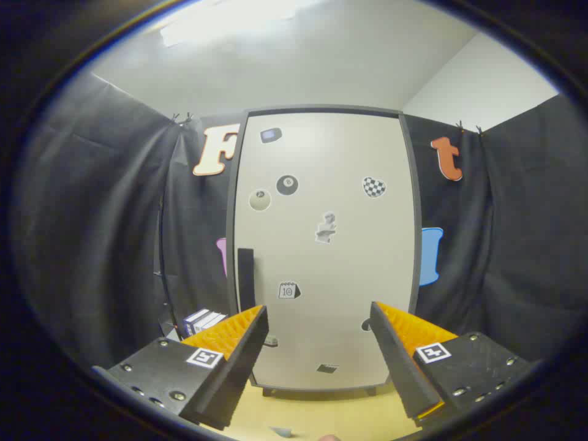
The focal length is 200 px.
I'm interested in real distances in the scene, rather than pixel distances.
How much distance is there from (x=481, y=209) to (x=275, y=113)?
3.365ft

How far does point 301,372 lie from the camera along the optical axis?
1.088 feet

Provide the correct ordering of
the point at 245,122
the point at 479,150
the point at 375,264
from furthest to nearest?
1. the point at 479,150
2. the point at 245,122
3. the point at 375,264

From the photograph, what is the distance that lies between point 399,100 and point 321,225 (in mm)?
2401

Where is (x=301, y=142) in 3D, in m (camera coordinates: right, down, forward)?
(0.010, -0.181, 0.378)

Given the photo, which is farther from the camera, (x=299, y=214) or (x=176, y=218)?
(x=176, y=218)

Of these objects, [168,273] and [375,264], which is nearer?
[375,264]

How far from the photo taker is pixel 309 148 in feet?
1.23

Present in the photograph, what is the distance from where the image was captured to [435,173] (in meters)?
0.74

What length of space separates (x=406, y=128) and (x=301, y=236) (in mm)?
357

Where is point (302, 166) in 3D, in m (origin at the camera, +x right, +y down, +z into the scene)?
(0.014, -0.117, 0.370)

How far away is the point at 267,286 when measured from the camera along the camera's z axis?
35.5cm

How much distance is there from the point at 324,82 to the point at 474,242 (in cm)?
194.3

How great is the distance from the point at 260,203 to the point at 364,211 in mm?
191

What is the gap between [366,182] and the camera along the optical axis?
349 mm

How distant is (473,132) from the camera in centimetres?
69.6

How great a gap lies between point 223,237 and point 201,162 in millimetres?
431

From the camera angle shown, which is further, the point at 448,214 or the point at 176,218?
the point at 176,218

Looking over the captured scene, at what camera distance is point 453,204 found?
0.72m

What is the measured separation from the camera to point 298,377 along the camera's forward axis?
33.1 cm

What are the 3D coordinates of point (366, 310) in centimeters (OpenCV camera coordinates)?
(13.3, 19.6, 32.5)

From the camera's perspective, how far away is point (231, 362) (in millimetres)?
67

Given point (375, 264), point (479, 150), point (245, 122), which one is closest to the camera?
point (375, 264)
